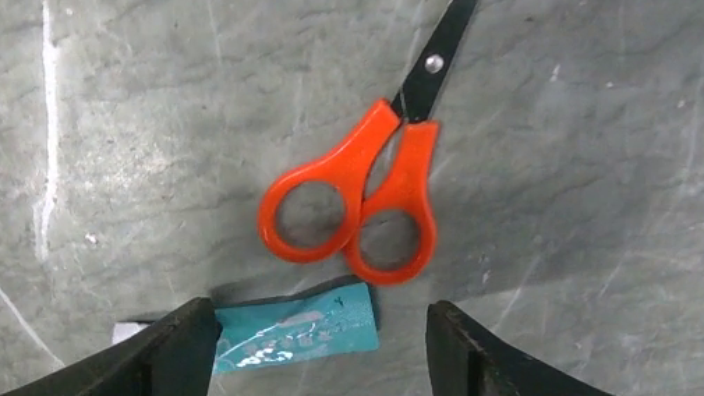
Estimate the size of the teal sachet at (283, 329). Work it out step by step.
True span ≈ 4.5 cm
Edge pixels: (218, 341), (372, 315)
Span in pixels = √((372 − 218)² + (341 − 315)²) = 156 px
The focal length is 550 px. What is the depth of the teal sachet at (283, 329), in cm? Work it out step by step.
Distance = focal length × true span ÷ span in pixels = 550 × 4.5 ÷ 156 = 15.9 cm
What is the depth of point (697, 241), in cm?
14.8
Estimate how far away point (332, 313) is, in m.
0.15
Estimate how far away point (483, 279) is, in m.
0.15
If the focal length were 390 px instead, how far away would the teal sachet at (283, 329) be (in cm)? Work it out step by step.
Distance = focal length × true span ÷ span in pixels = 390 × 4.5 ÷ 156 = 11.2 cm
